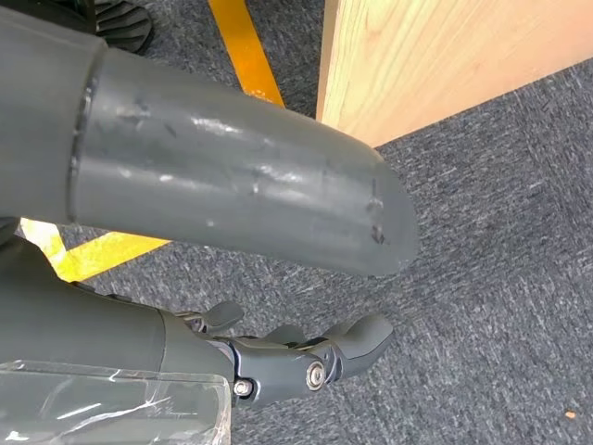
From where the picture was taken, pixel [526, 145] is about 29 in away.
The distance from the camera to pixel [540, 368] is 29 in.
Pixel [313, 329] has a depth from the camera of 29 in.
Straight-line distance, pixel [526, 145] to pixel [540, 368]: 16 in.
